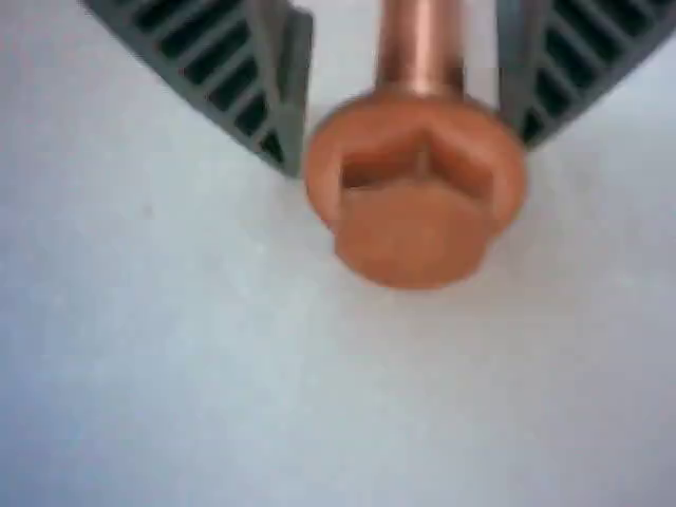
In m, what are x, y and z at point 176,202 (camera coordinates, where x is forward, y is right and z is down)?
(0.114, -0.038, -0.012)

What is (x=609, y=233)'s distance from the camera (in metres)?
0.124

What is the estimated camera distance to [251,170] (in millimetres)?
110

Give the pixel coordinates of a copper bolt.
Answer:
(417,189)

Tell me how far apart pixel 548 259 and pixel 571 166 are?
0.094 ft

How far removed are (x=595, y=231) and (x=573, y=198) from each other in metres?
0.014

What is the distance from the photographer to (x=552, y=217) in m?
0.120

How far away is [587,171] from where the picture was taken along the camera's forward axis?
11.2 cm

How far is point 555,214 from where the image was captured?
12.0 centimetres

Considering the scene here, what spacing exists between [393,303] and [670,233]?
0.245 ft

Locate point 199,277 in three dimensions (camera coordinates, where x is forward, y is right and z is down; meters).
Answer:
(0.129, -0.037, 0.006)

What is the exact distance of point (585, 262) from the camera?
130 mm

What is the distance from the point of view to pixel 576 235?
0.407 ft

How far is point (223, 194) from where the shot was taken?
11.3 centimetres
